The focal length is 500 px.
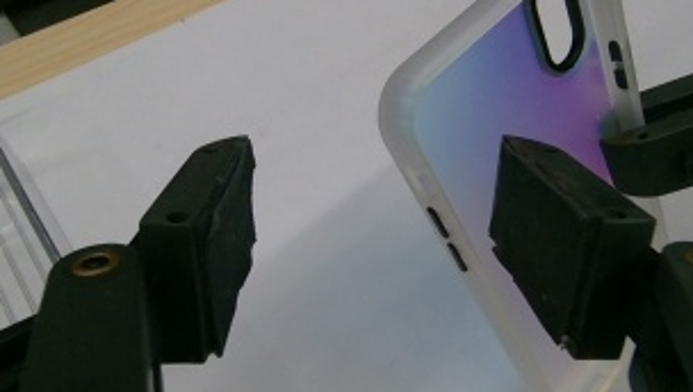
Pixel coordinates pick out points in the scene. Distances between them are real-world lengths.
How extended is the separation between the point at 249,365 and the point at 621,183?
16.9 centimetres

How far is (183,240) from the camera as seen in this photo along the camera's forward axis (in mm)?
74

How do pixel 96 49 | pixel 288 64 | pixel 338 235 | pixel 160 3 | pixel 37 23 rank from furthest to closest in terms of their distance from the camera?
1. pixel 37 23
2. pixel 160 3
3. pixel 96 49
4. pixel 288 64
5. pixel 338 235

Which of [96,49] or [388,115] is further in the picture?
[96,49]

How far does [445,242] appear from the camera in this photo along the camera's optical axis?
12.3cm

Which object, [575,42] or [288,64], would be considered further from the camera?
[288,64]

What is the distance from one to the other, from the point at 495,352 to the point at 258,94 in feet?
0.712

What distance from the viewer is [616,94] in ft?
0.475

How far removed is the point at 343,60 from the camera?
35.7 centimetres

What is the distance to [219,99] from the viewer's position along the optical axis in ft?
1.089

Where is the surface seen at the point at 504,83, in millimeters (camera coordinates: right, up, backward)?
(41, 29, -127)

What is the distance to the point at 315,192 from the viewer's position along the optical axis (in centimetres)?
28.6

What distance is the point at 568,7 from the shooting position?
0.128 m

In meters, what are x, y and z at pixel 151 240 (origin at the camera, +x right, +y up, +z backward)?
(-0.030, -0.007, -0.075)

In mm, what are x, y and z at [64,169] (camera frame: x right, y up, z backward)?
(-169, 16, -294)

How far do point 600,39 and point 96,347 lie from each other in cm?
13.8

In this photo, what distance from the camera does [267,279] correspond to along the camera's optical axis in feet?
0.830

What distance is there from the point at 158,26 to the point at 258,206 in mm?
228

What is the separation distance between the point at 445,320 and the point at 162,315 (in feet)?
0.602

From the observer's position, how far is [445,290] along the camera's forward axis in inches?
9.84

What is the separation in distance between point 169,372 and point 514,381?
0.154 m

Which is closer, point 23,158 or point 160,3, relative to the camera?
point 23,158

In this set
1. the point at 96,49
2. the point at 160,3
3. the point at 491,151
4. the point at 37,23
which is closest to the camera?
the point at 491,151
